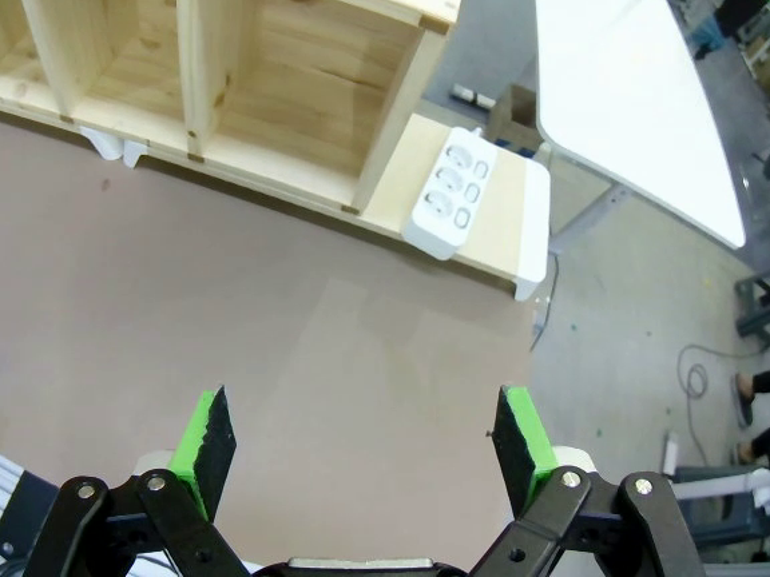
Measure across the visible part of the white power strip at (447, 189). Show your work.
Physical span ≈ 6.9 cm
Endpoints: (427, 180), (479, 204)
Span in pixels = √((479 − 427)² + (204 − 180)²) = 57 px
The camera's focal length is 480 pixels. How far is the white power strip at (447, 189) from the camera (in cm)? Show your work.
Distance = focal length × physical span ÷ span in pixels = 480 × 6.9 ÷ 57 = 58.1 cm
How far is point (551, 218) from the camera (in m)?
1.92
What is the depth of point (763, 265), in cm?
229.1
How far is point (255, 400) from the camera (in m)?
0.50
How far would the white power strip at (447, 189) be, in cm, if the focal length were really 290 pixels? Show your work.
Distance = focal length × physical span ÷ span in pixels = 290 × 6.9 ÷ 57 = 35.1 cm
